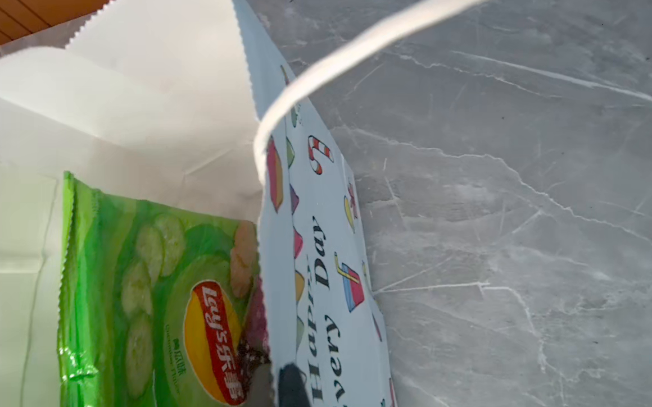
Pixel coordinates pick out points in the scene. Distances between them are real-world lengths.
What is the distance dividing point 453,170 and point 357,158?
0.087 metres

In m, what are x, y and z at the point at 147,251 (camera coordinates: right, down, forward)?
(-0.067, 0.016, 0.136)

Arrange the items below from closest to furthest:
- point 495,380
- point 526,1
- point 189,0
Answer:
point 189,0
point 495,380
point 526,1

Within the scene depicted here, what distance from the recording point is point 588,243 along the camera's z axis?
339mm

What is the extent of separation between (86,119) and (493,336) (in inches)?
12.88

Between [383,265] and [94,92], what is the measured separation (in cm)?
27.9

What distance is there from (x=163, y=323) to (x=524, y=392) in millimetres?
295

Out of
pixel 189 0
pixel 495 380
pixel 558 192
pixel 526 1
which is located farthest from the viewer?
pixel 526 1

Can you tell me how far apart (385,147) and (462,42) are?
0.417ft

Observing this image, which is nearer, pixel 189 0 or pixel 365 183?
pixel 189 0

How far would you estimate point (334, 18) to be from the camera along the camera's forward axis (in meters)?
0.419

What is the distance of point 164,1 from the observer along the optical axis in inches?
4.01

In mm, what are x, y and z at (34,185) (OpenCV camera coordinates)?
(-124, -7, 146)

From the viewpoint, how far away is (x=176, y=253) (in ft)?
0.493

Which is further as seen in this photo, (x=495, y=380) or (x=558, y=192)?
(x=558, y=192)

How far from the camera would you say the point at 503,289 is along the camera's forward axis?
0.341 metres

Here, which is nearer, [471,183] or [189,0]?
[189,0]

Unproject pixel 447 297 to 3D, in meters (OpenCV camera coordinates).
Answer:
(0.100, 0.073, 0.345)

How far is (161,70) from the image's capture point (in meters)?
0.128

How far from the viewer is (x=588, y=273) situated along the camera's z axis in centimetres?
33.5

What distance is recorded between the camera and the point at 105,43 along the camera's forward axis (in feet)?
0.363

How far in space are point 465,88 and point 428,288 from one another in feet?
0.594

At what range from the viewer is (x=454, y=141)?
14.61 inches
